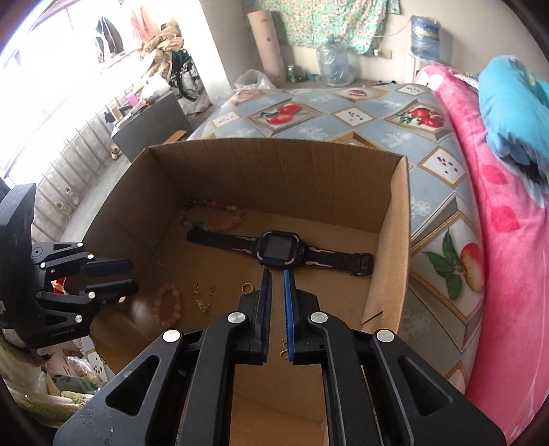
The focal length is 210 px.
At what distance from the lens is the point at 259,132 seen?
1.256 ft

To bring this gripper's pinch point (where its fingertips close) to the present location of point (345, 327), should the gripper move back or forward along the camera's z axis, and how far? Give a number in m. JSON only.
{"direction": "back", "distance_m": 0.057}

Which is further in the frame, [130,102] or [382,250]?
[130,102]

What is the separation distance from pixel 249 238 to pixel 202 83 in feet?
7.047

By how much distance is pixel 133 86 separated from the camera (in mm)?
1322

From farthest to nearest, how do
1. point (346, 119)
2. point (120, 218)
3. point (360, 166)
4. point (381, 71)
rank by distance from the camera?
point (381, 71)
point (346, 119)
point (120, 218)
point (360, 166)

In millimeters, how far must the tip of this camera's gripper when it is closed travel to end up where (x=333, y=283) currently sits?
93

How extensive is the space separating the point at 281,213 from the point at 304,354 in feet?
0.655

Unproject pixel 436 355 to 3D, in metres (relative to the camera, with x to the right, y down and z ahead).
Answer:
(0.141, 0.117, 0.123)

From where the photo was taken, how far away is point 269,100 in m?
0.463

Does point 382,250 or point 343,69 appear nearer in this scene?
point 382,250

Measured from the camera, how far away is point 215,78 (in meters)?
1.427

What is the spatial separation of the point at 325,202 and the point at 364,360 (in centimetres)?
16.6

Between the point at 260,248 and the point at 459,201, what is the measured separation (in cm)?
25.1

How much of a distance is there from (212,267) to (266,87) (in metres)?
1.623

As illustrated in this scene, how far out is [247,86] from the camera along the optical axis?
4.709 feet

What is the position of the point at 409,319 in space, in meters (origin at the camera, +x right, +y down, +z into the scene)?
(0.121, 0.088, 0.156)

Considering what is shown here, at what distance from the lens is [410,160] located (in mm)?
258

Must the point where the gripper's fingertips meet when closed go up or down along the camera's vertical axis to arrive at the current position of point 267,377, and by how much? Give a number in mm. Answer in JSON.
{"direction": "down", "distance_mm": 110}

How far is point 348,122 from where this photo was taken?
34.7 centimetres

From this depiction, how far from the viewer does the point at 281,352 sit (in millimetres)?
176

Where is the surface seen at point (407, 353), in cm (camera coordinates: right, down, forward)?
(4.4, 4.4, 5.3)

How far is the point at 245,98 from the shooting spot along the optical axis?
0.507 meters

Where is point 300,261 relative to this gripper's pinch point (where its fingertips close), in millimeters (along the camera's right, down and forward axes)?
(19, 0, 83)

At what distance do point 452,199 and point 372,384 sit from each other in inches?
9.63

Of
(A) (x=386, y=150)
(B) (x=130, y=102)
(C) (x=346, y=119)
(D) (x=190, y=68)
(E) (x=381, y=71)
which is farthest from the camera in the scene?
(D) (x=190, y=68)

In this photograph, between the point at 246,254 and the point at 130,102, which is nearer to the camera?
the point at 246,254
